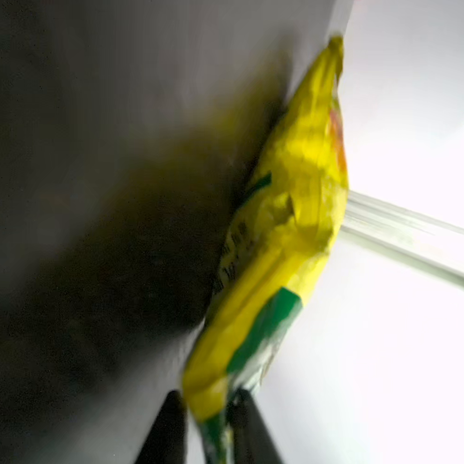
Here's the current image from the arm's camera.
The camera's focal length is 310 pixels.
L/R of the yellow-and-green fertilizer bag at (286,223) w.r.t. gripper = right
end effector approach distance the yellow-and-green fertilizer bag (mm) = 22
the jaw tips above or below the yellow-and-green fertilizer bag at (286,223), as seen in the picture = below
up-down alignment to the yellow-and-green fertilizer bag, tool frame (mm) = up 48
